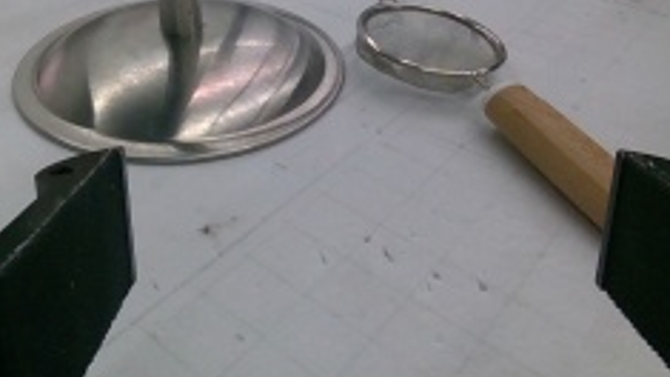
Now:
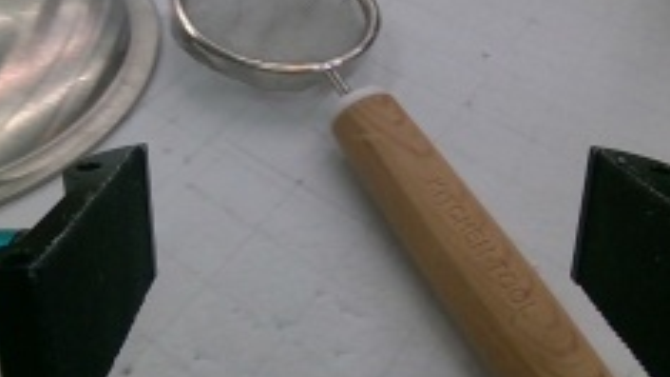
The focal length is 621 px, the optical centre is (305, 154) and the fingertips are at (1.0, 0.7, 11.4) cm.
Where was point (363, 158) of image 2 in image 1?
[512, 122]
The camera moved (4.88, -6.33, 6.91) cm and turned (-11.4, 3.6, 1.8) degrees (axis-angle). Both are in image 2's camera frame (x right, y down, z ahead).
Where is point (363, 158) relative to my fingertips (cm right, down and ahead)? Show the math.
Same point in image 1: (512, 122)
Lens distortion: small
Corrected for the turn = (512, 122) rotated by (11.4, -3.6, -1.8) degrees = (472, -9)
Disparity in y = -9 - 158 = -167 px
Pixels from centre = -9 - 154 = -163 px
Depth = (focal length · move down - pixels from centre · move ahead) / disparity = (621 · (-6.33) - (-163) · 6.91) / (-167) = (-3930.93 - (-1126.33)) / (-167) = -2804.6 / (-167) = 16.8 cm
Right of the camera = (x - centre x) · depth / focal length = (363 - 305) · 16.8 / 621 = 1.6 cm
Down from the camera = (y - centre y) · depth / focal length = (158 - 154) · 16.8 / 621 = 0.1 cm
Offset = (right, down, depth) - fingertips = (1.6, 0.1, 16.8) - (1.0, 0.7, 11.4) = (0.6, -0.6, 5.4) cm
Between the fingers? no
